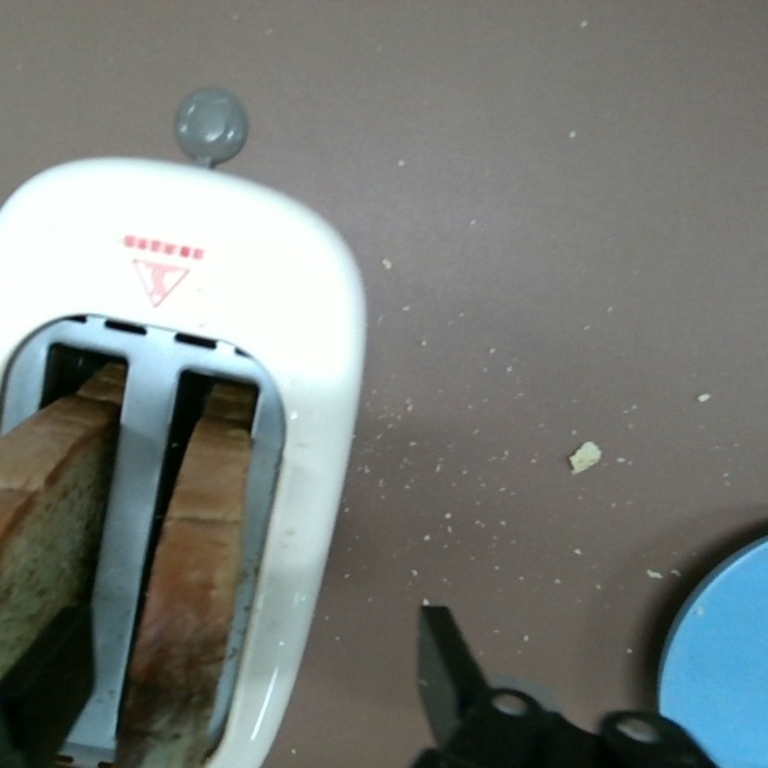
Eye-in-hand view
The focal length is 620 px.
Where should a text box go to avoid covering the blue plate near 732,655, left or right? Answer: left
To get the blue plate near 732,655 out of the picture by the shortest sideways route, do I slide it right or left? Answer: right
